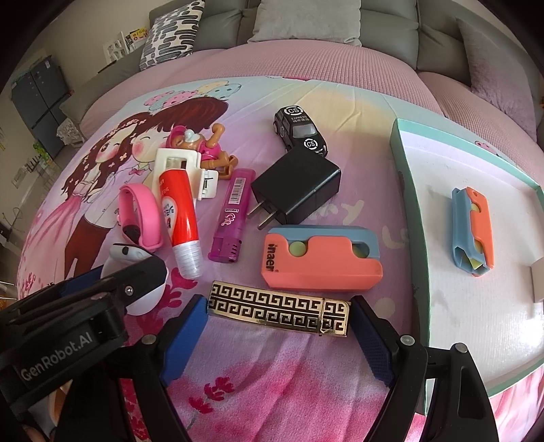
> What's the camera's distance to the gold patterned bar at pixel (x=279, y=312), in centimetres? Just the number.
10.5
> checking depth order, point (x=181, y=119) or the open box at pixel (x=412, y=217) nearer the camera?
open box at pixel (x=412, y=217)
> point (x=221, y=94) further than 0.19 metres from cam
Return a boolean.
true
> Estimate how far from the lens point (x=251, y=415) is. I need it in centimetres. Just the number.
8.9
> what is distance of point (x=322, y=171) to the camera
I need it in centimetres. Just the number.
13.1
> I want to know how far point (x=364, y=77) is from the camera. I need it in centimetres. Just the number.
28.2
